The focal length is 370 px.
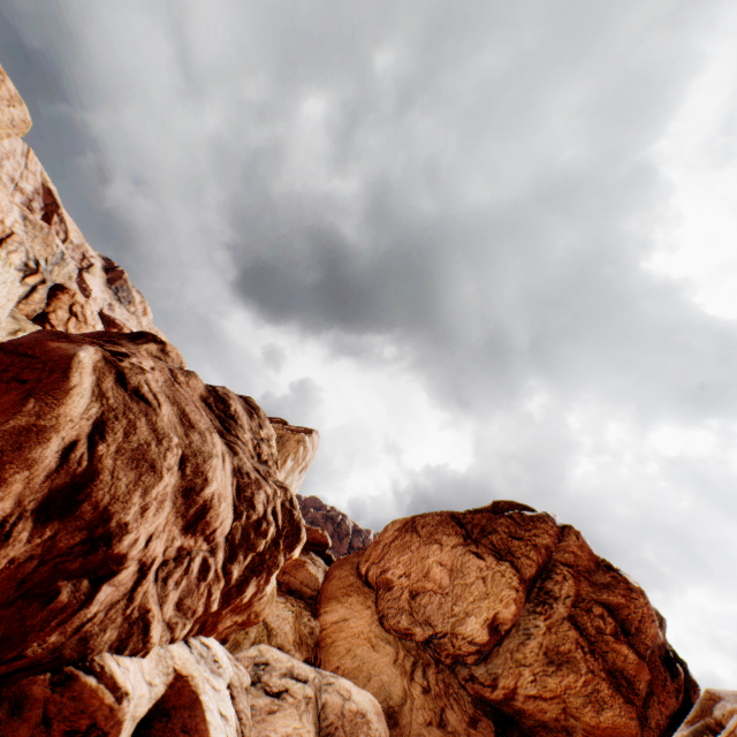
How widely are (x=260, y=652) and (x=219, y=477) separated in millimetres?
13277

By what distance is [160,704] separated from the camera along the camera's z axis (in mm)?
10539

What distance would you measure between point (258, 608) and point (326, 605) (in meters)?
12.8

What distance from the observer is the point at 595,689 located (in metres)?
21.5

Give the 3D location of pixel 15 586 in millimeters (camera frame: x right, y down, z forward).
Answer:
(-8156, 5043, 8516)

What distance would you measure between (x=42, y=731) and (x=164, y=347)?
15873 mm

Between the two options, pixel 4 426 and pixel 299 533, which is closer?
pixel 4 426

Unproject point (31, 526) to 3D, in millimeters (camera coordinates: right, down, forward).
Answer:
(-7827, 3679, 8562)

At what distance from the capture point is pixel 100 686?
29.4ft

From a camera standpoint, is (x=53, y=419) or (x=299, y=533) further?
(x=299, y=533)

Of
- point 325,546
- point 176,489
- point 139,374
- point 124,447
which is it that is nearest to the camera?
point 124,447

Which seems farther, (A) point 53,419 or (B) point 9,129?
(B) point 9,129

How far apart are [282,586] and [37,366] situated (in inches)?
1346

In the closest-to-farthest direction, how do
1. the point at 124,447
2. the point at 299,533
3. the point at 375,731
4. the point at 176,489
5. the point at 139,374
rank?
the point at 124,447 → the point at 176,489 → the point at 139,374 → the point at 299,533 → the point at 375,731

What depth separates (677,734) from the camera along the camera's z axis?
10883 millimetres

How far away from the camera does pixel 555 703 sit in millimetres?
22469

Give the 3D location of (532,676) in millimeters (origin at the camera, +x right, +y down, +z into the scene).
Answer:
(10402, 19527, 23359)

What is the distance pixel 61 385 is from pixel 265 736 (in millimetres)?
19789

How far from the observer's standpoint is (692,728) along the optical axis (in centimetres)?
1048

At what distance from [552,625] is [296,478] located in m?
24.9

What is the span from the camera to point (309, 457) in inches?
1501

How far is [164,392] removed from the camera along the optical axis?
1422 centimetres

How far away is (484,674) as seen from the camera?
80.5 feet
